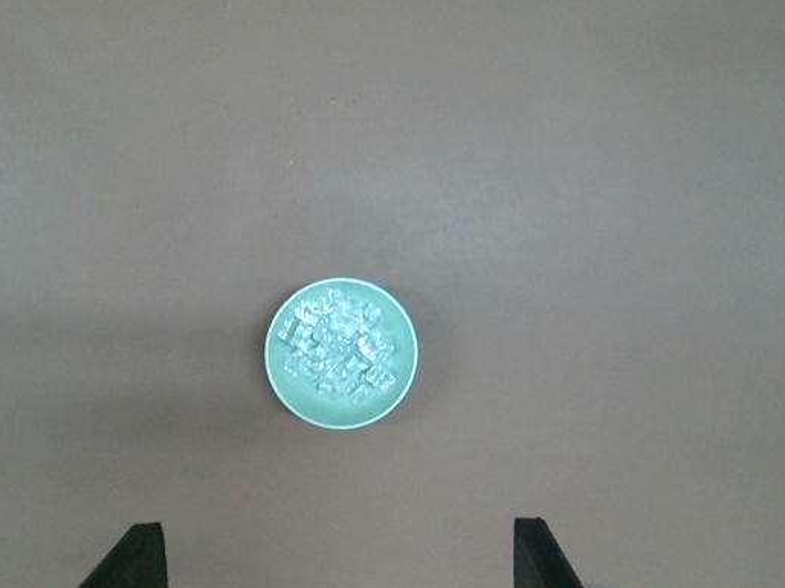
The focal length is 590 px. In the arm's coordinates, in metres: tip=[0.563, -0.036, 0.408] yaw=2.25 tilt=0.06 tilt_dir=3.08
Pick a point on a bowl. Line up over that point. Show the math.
Bowl: pixel (300, 396)
Going straight down, the gripper lands at: (345, 350)
Offset right in the picture ≈ -0.043 m
Offset up in the picture ≈ -0.041 m
Picture right, in the arm's axes = (cos(yaw), sin(yaw)) = (cos(2.25), sin(2.25)) = (-0.628, 0.778)
Picture up, in the arm's axes = (-sin(yaw), cos(yaw)) = (-0.778, -0.628)
Move = offset right × picture right + offset up × picture up = -0.043 × (-0.628, 0.778) + (-0.041) × (-0.778, -0.628) = (0.059, -0.008) m
Goal = tip + move = (0.563, -0.036) + (0.059, -0.008) = (0.622, -0.044) m
Distance to move = √(0.059² + (-0.008)²) = 0.060 m
Lined up before the move (within 0.02 m)? 0.060 ≥ 0.02, so no
